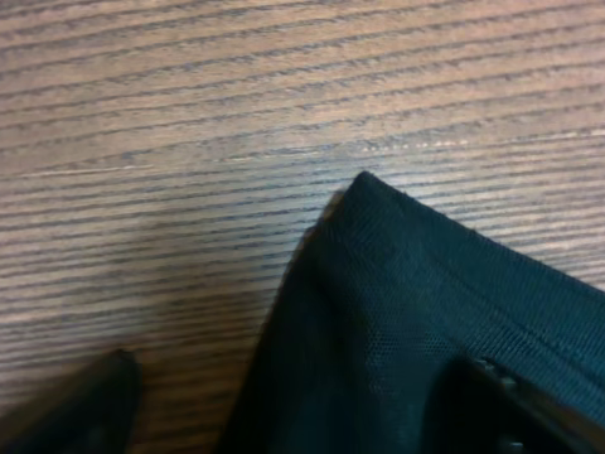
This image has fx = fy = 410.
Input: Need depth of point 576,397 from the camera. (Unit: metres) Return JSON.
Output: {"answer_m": 0.101}
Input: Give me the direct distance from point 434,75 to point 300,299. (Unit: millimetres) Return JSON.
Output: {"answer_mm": 79}
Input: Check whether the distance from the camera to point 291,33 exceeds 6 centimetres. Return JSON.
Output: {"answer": true}
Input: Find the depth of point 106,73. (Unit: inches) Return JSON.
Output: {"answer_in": 4.6}
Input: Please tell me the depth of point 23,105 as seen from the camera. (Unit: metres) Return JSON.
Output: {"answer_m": 0.113}
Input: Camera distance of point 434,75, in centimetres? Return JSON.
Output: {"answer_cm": 12.4}
